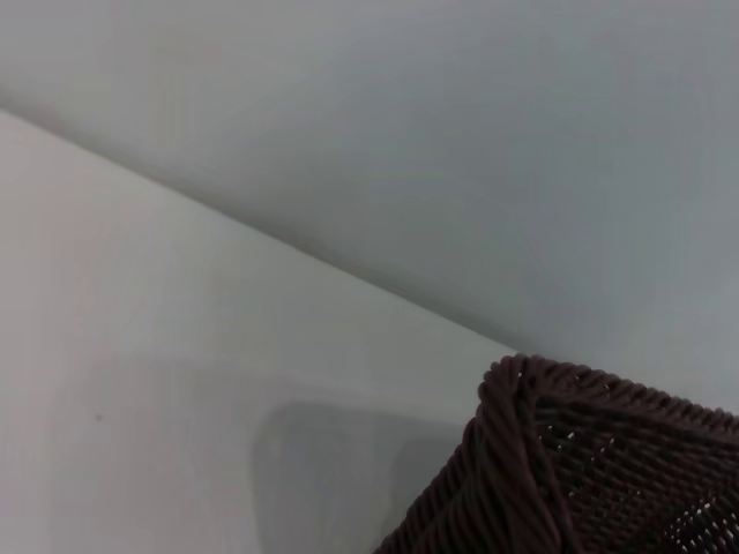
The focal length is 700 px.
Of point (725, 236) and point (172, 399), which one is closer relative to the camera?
point (172, 399)

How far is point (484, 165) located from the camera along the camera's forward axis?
33.6 centimetres

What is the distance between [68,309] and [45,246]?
29 millimetres

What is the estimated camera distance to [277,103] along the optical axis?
31.3 centimetres

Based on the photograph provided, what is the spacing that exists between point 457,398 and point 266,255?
0.121m

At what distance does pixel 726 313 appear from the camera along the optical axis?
399 millimetres

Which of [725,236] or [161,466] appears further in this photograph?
[725,236]

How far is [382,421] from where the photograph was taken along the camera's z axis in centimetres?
31.3

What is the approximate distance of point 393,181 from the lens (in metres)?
0.345

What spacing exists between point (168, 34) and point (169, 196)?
0.071 metres

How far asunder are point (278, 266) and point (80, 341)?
11.3 cm

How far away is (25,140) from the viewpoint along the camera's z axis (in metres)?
0.292

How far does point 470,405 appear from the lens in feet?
1.183

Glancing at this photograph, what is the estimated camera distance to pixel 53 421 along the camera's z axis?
0.221 meters

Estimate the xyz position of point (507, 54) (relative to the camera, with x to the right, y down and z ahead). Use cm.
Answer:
(6.0, -9.3, 29.2)

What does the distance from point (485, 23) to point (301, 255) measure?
0.140m

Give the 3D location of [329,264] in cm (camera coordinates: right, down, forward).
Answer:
(-1.7, -0.8, 36.3)

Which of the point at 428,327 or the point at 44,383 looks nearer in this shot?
the point at 44,383

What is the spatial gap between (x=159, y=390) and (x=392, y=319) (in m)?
0.146

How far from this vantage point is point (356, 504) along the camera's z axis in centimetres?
27.4

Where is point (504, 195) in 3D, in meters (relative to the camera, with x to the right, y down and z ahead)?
(0.070, -0.042, 0.349)
